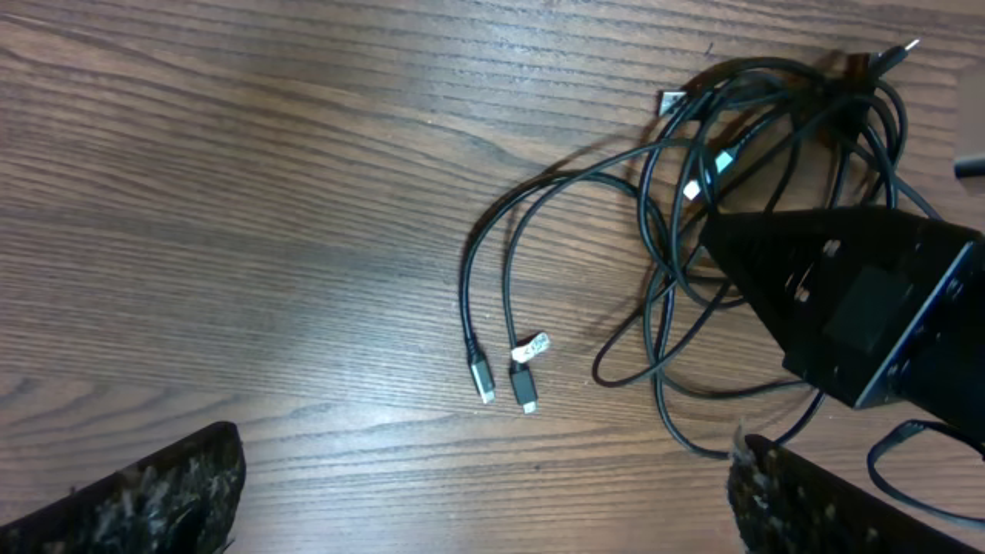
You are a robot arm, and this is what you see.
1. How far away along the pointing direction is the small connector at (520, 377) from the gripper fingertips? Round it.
6 in or so.
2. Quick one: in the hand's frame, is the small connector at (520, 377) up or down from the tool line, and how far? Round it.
Move the gripper 4 in down.
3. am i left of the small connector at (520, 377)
Yes.
